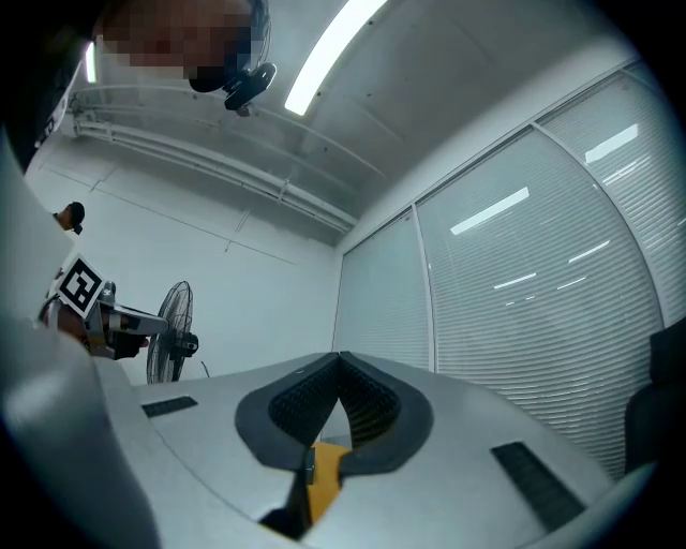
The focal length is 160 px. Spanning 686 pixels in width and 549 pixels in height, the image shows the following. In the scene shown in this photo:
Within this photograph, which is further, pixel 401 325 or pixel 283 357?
pixel 283 357

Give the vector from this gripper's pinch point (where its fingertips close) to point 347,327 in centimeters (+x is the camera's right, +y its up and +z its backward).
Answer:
(6.4, -51.1, -147.4)

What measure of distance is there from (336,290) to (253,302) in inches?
38.91

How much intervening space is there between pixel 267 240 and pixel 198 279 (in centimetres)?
96.0

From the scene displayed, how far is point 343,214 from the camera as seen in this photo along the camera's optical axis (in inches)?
82.79

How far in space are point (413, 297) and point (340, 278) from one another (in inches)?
45.45

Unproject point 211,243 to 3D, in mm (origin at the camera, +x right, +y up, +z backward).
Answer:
(-1546, 331, -1599)

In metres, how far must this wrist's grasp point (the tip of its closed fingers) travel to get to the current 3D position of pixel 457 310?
0.935

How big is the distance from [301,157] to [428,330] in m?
2.717

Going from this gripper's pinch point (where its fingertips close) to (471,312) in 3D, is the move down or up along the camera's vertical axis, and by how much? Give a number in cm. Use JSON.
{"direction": "down", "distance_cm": 16.0}

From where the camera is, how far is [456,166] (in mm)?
997

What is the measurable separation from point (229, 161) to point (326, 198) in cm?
163.0

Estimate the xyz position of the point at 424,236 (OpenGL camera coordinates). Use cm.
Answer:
(63.0, 26.9, -113.6)

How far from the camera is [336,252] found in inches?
96.22

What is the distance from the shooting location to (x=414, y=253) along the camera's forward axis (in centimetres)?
118.0

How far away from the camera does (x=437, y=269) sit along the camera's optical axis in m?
0.964

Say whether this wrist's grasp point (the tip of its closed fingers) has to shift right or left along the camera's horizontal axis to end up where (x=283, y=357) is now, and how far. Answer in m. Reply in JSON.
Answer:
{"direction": "left", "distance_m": 0.599}

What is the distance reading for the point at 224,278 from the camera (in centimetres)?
154.9

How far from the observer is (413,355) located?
888mm

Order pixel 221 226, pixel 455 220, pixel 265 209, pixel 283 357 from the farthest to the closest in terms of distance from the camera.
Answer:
pixel 265 209
pixel 221 226
pixel 283 357
pixel 455 220

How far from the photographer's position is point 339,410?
1208 mm

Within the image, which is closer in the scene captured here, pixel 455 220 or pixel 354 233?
pixel 455 220

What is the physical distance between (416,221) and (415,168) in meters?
0.715

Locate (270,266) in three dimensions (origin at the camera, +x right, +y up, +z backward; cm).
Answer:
(-87.7, 6.6, -188.8)

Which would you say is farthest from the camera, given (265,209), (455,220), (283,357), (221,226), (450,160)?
(265,209)

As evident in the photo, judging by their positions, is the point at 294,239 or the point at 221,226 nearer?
the point at 221,226

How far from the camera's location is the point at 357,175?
2.458 m
